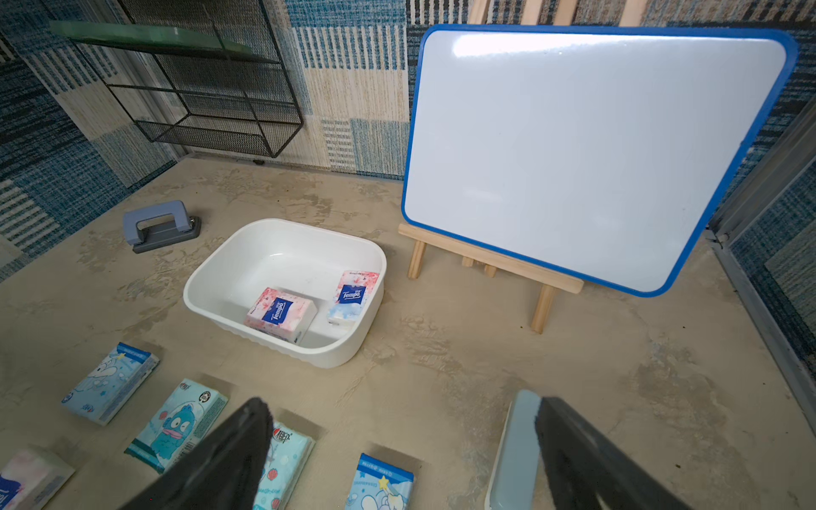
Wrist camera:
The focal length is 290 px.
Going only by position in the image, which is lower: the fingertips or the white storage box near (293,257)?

the fingertips

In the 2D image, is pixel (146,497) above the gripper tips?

no

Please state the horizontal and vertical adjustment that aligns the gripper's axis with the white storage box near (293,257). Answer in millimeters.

left by 185 mm; down by 131 mm

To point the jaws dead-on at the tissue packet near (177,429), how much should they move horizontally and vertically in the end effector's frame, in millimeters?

left by 232 mm; down by 193 mm

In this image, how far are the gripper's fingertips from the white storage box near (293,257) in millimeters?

423 mm

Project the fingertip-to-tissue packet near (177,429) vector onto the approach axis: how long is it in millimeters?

121 mm

